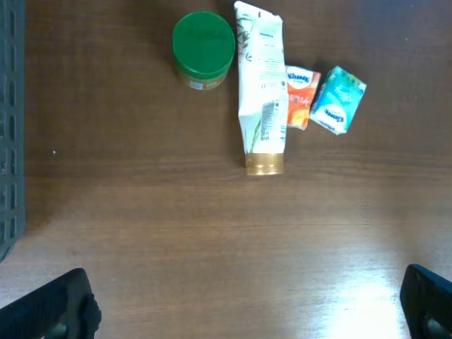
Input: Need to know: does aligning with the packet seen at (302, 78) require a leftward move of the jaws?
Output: No.
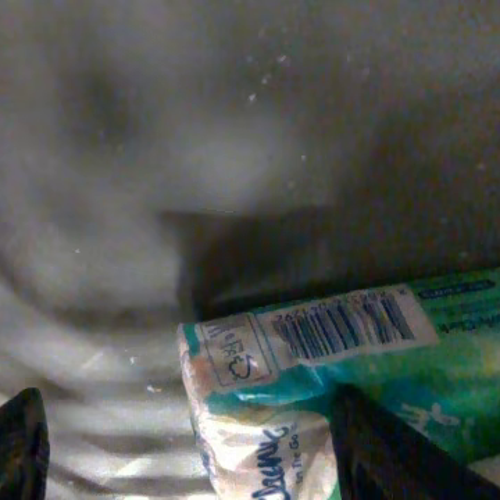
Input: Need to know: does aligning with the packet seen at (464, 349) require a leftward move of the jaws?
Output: No.
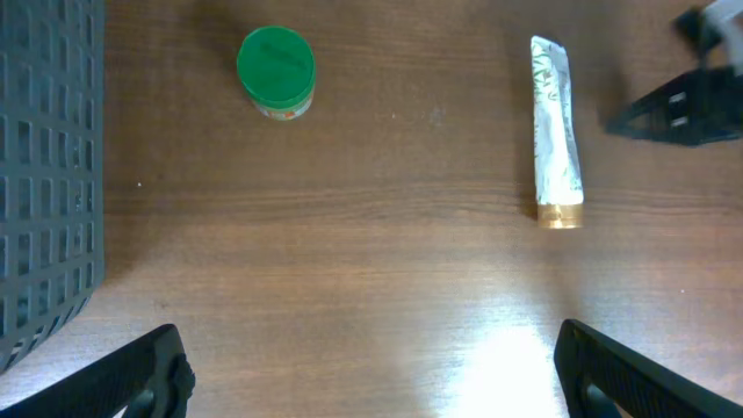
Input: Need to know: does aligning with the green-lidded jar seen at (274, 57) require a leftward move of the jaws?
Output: Yes.
